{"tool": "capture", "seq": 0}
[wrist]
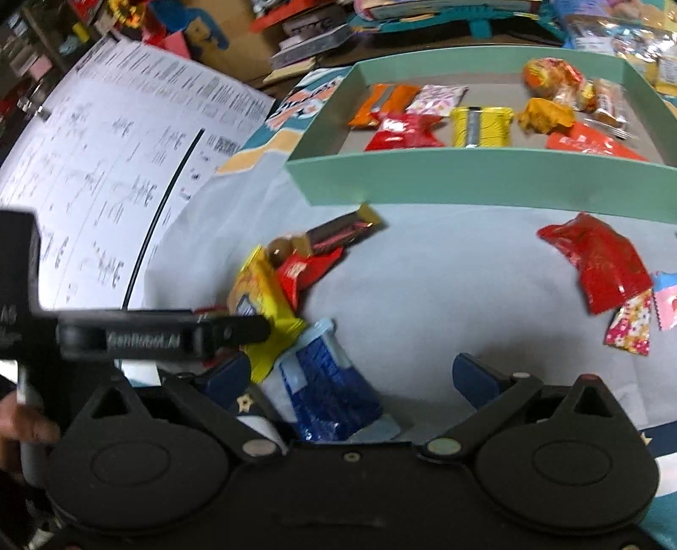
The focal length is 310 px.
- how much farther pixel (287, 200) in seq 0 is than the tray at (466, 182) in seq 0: 4.3 in.
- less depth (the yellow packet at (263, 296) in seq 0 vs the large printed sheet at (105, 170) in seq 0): The yellow packet.
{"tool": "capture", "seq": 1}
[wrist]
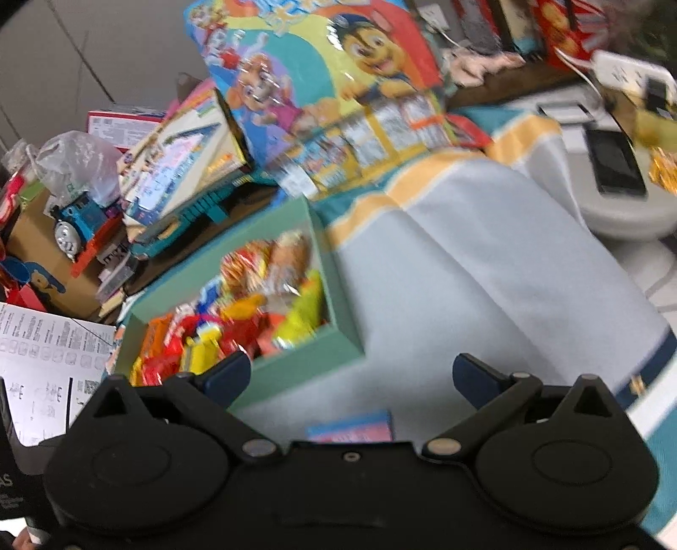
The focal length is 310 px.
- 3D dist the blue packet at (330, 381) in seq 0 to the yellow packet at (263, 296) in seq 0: 3.0 in.
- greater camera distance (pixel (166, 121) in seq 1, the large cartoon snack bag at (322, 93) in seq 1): Pixel (166, 121) in seq 1.
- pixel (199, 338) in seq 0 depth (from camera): 5.8 in.
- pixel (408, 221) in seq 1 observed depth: 14.0 in.
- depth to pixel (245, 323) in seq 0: 7.0 in.
